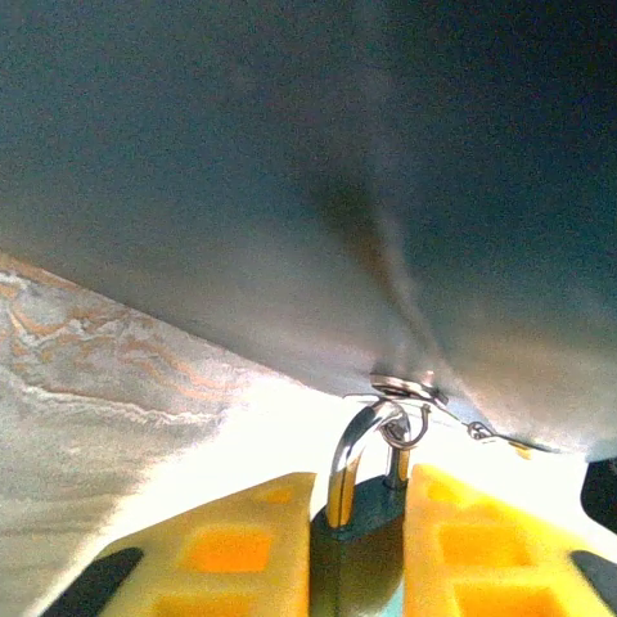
Input: Left/right offset of the padlock seen at <364, 546> with respect to the end effector?
Output: 2 mm right to line up with the padlock seen at <364, 546>.
Input: Range to the padlock seen at <364, 546>?
Output: Maybe 73 mm.
